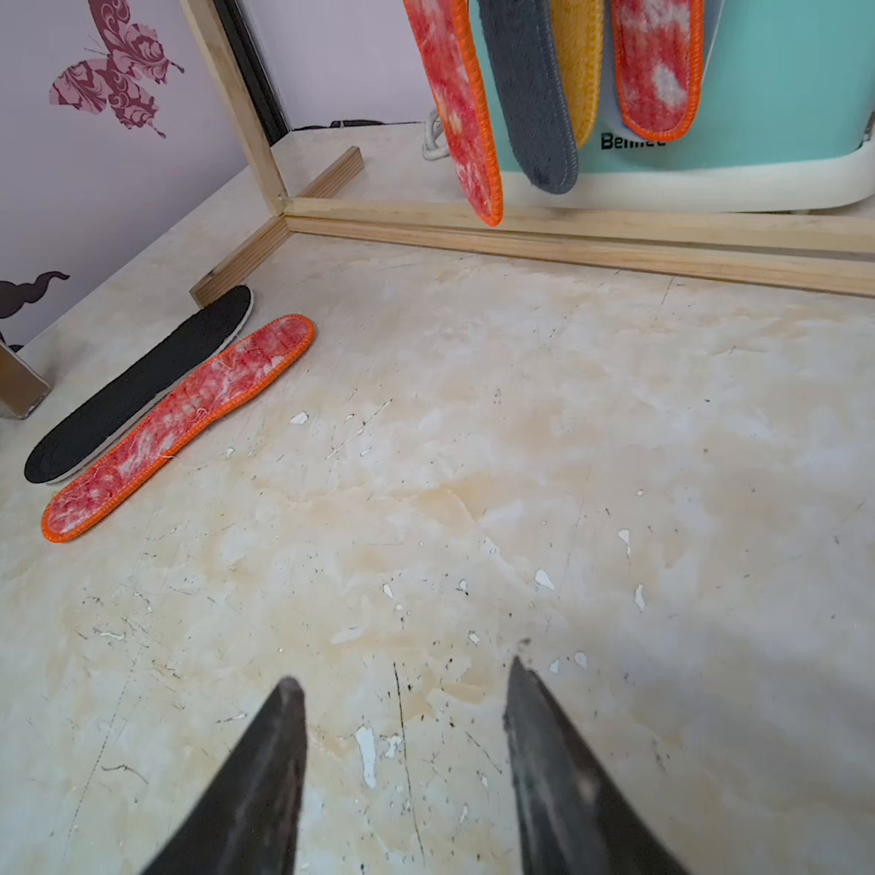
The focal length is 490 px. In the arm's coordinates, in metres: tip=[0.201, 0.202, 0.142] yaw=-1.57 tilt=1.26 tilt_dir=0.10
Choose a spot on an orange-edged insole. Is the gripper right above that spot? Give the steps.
Orange-edged insole: pixel (240, 372)
Spot straight below the gripper: (508, 819)
Error right in the image: about -0.175 m
Error up in the image: about 0.275 m
Image right, in the arm's axes = (cos(yaw), sin(yaw)) = (cos(-1.57), sin(-1.57)) = (0.001, -1.000)
Image up, in the arm's axes = (-sin(yaw), cos(yaw)) = (1.000, 0.001)
Move = error right * image right + error up * image up = -0.175 * (0.001, -1.000) + 0.275 * (1.000, 0.001) = (0.275, 0.175) m
Target = tip + move = (0.201, 0.202) + (0.275, 0.175) = (0.476, 0.377) m
Length of the move = sqrt(0.275^2 + 0.175^2) = 0.326 m
Lined up (within 0.02 m)? 0.326 >= 0.02, so no
